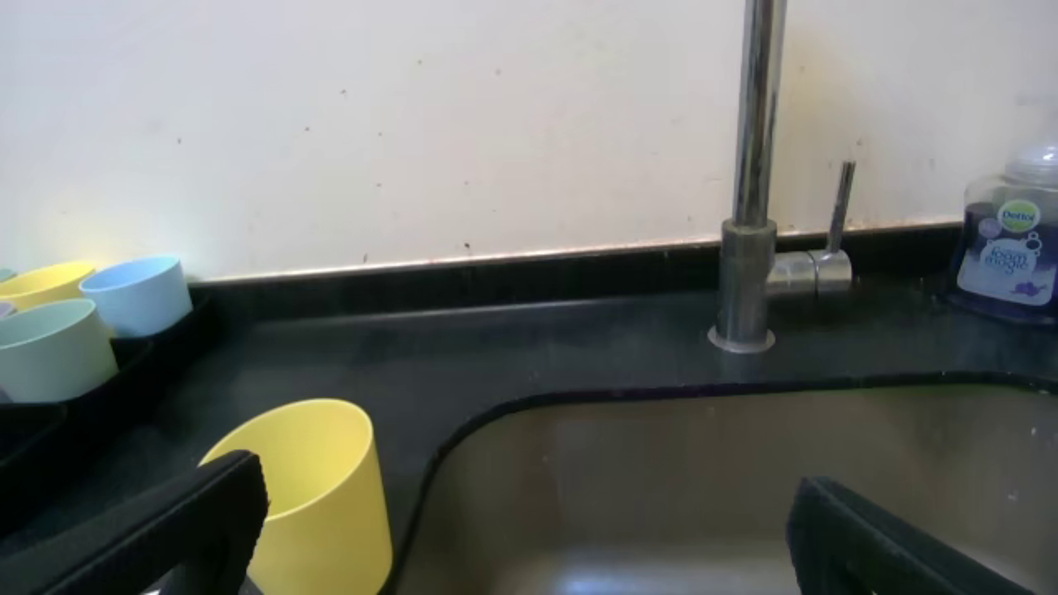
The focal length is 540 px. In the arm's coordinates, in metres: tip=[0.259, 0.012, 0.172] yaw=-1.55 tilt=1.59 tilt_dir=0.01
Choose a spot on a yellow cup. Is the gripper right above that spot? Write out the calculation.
Yellow cup: pixel (306, 480)
Where the gripper would land: below the image
Error right in the image ≈ -0.133 m
Error up in the image ≈ 0.132 m
Image right, in the arm's axes = (cos(yaw), sin(yaw)) = (cos(-1.55), sin(-1.55)) = (0.021, -1.000)
Image up, in the arm's axes = (-sin(yaw), cos(yaw)) = (1.000, 0.021)
Move = error right × image right + error up × image up = -0.133 × (0.021, -1.000) + 0.132 × (1.000, 0.021) = (0.129, 0.136) m
New position = tip + move = (0.259, 0.012) + (0.129, 0.136) = (0.388, 0.148) m
Length of the move = √(0.129² + 0.136²) = 0.187 m
Lined up (within 0.02 m)? 0.187 ≥ 0.02, so no
